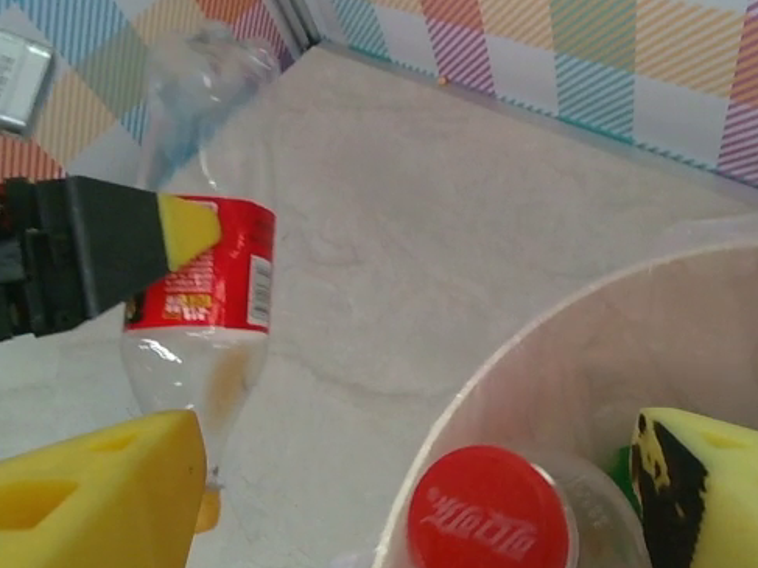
Q1. If you flipped this picture across its vertical axis, on which side of the red-capped bottle at (484, 520) would the held bottle at (204, 287) be: right or left?
(a) left (b) right
A1. b

Q2. If the picture loses rows of pixels from its top, does the red-capped bottle at (484, 520) outlast the held bottle at (204, 287)?
(a) no (b) yes
A2. b

Q3. If a cloth were dragged sideways across the view toward the right, which would be the final one it met, the red-capped bottle at (484, 520) or the held bottle at (204, 287)?
(a) the held bottle (b) the red-capped bottle
A3. b

Q4. To make the red-capped bottle at (484, 520) as far from the camera as the held bottle at (204, 287), which way would the red-capped bottle at (484, 520) need to move, away from the camera or toward the camera?
(a) away from the camera (b) toward the camera
A4. a

Q5. If the robot shifts sideways to the camera's right, does it go away from or toward the bin at (539, 350)?
(a) toward (b) away from
A5. a

Q6. Which of the held bottle at (204, 287) or the red-capped bottle at (484, 520) sits with a smaller gap to the image's upper border?
(a) the red-capped bottle (b) the held bottle
A6. b

